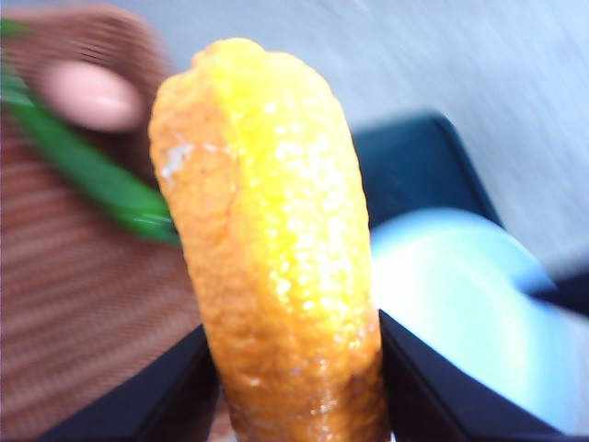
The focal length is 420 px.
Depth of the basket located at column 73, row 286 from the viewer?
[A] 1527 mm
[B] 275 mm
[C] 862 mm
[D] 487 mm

[B]

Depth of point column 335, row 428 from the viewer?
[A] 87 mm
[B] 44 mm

[A]

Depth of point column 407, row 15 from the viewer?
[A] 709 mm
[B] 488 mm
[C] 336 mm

[B]

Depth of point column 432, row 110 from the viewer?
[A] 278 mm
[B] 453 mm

[B]

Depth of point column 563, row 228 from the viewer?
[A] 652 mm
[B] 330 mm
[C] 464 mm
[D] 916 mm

[C]

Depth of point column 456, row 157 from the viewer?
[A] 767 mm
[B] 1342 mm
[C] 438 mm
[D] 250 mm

[C]

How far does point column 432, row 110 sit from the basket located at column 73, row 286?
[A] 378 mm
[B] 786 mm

[A]

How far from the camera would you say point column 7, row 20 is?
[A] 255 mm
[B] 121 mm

[A]

